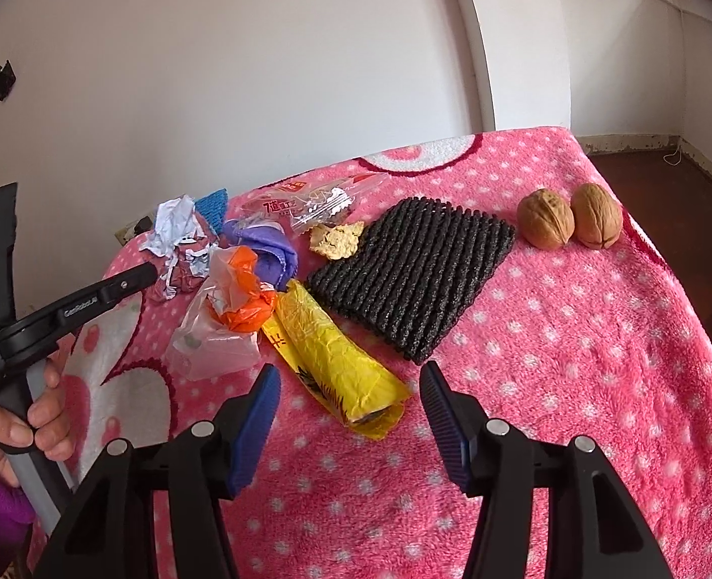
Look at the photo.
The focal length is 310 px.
sensor-to-spot at (376, 459) distance:
11.4 centimeters
spatial distance the spot at (281, 38) to the spot at (281, 139):
30.5 centimeters
Distance (the spot at (530, 95), the spot at (180, 514)):
92.8 centimeters
measured depth of the spot at (281, 38):
58.1 centimeters
the spot at (530, 95) distance from lens:
60.0 centimeters
distance from camera to the spot at (342, 447):
12.2 centimeters
